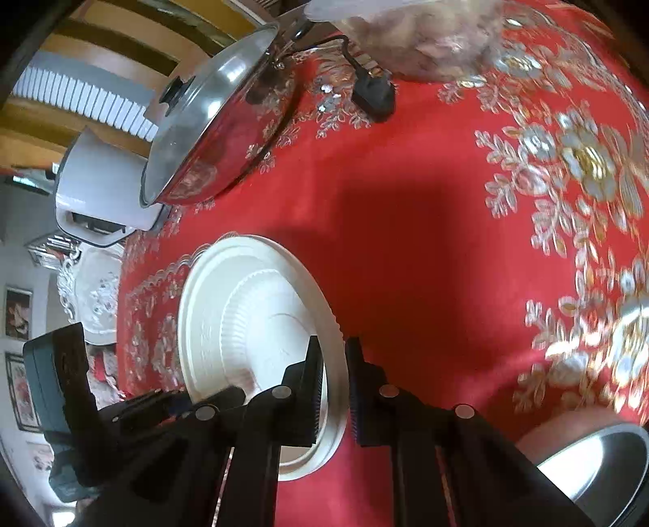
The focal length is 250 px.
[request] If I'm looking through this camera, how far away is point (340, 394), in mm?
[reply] 99
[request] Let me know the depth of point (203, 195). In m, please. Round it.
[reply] 0.23
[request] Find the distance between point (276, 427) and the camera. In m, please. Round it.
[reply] 0.07
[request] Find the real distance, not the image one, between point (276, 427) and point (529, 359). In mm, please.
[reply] 119
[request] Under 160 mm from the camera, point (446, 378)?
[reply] yes
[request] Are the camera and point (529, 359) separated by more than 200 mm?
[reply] no
